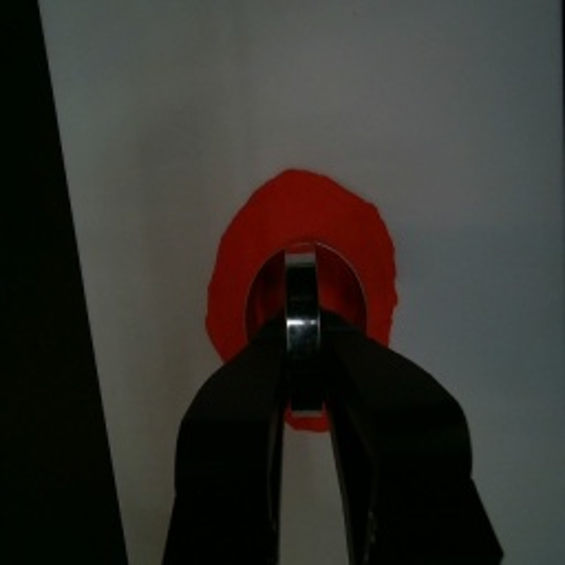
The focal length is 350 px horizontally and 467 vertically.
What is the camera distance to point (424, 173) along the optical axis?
0.660 ft

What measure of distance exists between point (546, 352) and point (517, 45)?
5.23 inches

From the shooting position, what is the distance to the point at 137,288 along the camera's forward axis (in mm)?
225

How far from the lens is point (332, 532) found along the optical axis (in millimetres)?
224

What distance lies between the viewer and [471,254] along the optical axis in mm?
202

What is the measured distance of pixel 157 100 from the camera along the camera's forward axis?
214mm

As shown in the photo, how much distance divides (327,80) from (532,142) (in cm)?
12.0

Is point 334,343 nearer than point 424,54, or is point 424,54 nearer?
point 334,343

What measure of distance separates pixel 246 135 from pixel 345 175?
6.2 cm

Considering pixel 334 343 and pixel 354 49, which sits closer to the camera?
pixel 334 343

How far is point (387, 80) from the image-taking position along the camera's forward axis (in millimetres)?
200

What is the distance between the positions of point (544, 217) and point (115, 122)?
261 mm

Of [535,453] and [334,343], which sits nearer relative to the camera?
[334,343]

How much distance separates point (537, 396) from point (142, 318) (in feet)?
0.809

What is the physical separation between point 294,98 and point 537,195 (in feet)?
0.480

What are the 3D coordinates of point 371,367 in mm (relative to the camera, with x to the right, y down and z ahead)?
(23, 17, 91)

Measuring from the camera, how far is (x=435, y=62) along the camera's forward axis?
197mm

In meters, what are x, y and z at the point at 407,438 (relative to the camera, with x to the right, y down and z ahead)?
(0.025, 0.024, 0.071)

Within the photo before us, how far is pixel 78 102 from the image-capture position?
21.8cm

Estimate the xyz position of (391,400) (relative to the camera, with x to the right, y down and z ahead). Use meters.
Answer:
(0.024, 0.020, 0.077)

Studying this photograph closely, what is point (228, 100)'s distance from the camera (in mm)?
209
